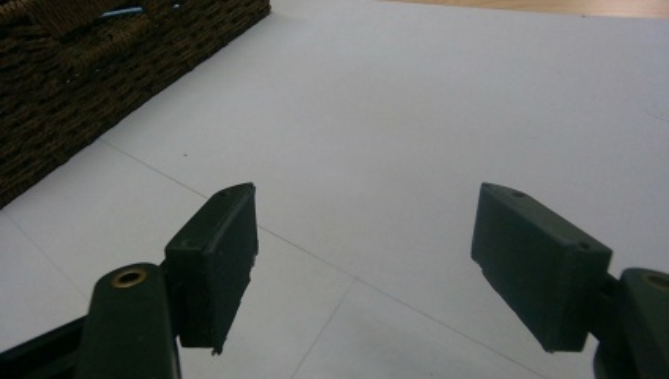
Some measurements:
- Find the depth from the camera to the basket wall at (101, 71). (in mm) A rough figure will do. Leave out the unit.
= 304
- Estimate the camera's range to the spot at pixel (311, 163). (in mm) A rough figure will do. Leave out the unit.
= 243
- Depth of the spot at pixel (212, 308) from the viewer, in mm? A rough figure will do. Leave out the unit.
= 70
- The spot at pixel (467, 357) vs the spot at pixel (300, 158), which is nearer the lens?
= spot at pixel (467, 357)
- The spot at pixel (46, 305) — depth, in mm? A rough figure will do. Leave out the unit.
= 210
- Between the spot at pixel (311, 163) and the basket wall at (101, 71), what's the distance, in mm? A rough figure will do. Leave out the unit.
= 219
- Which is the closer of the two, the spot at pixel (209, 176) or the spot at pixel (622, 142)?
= spot at pixel (622, 142)
